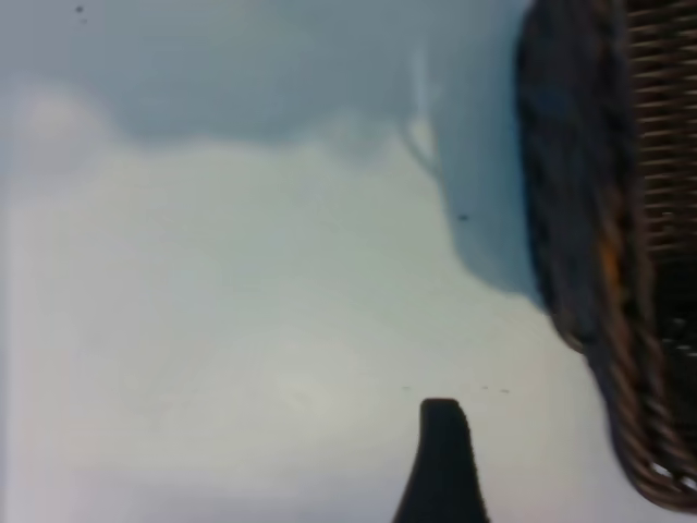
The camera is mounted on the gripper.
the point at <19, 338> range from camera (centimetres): 20.8
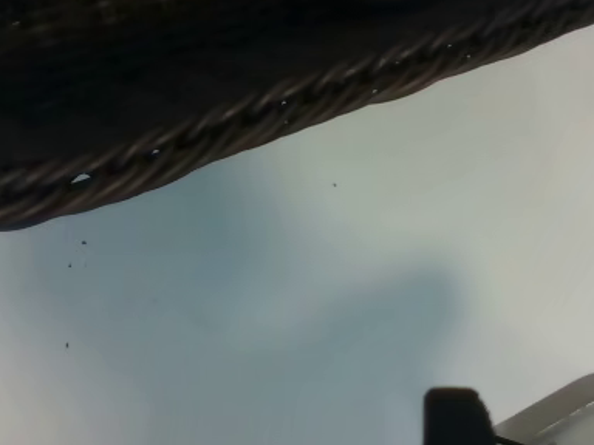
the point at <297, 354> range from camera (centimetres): 34.9
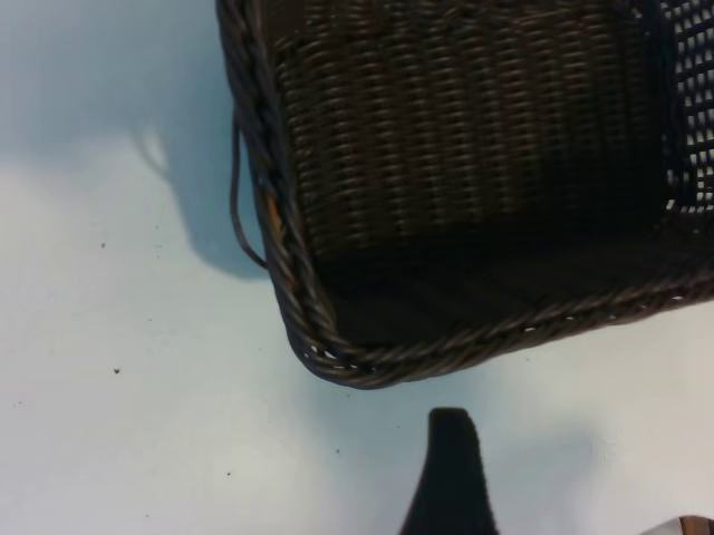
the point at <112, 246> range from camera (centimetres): 28.1
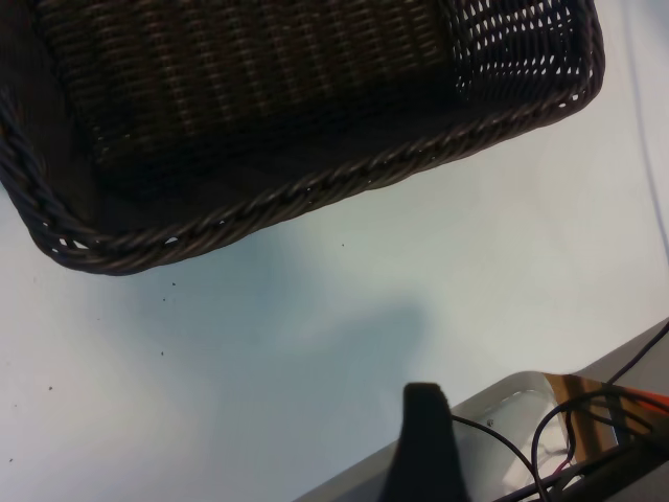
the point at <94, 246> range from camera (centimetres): 22.0
